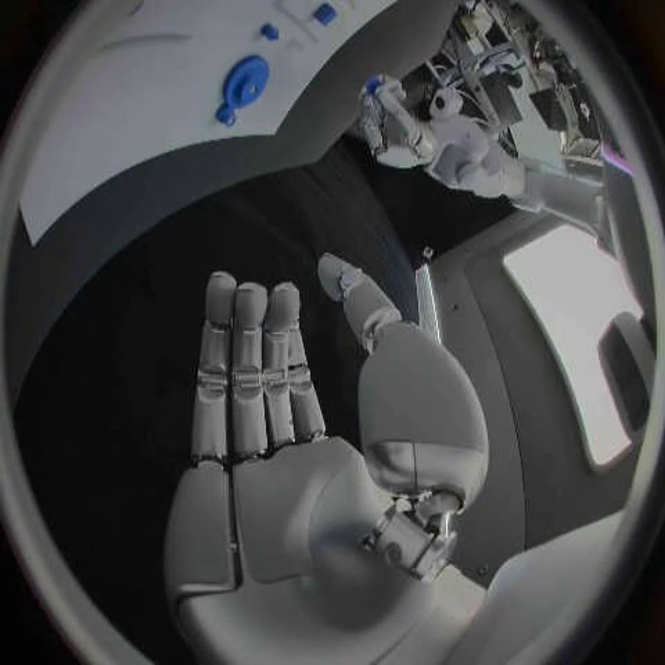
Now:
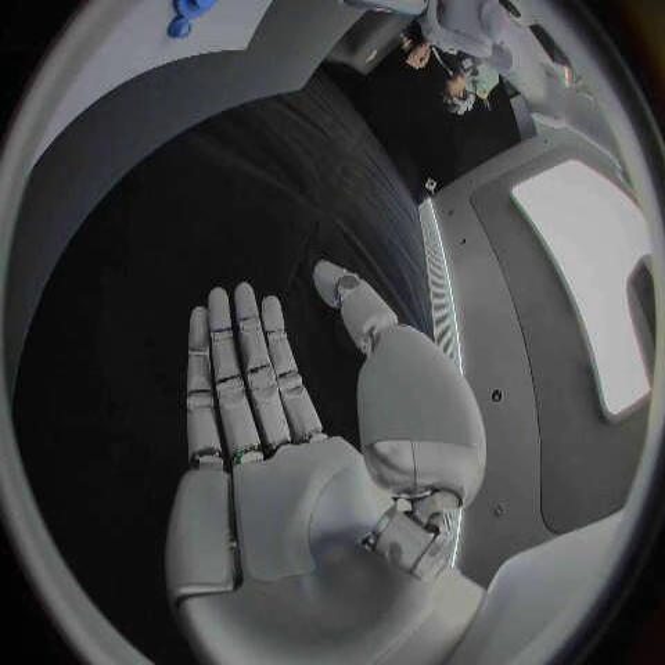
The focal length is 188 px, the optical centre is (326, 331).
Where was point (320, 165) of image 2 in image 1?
[327, 227]
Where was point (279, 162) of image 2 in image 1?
[290, 220]
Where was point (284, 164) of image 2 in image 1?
[295, 222]
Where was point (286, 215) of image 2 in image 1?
[291, 270]
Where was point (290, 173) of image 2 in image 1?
[299, 232]
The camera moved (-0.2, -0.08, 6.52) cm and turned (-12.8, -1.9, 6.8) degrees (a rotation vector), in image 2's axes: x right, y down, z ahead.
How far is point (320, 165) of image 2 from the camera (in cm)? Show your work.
Match in image 1: (327, 227)
Lens distortion: too large to triangulate
Depth ≈ 98.8 cm
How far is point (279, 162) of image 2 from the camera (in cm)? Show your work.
Match in image 1: (290, 220)
Lens distortion: too large to triangulate
Depth ≈ 74.4 cm
